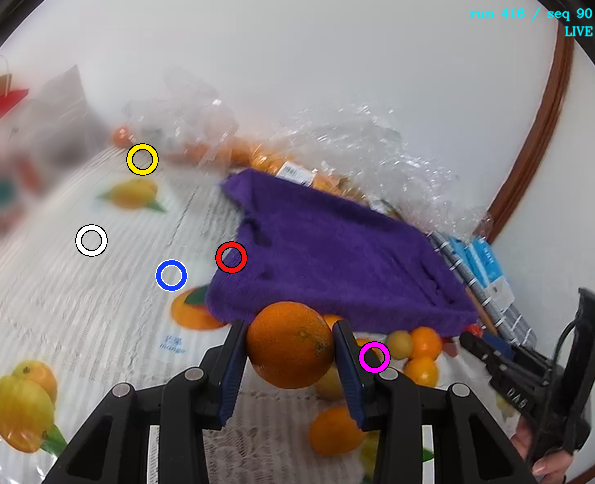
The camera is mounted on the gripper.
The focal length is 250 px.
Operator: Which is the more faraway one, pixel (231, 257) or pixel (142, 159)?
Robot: pixel (142, 159)
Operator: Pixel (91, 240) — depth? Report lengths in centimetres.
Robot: 16.6
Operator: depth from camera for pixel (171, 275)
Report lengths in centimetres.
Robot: 18.2
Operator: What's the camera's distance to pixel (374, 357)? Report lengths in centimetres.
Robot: 8.4
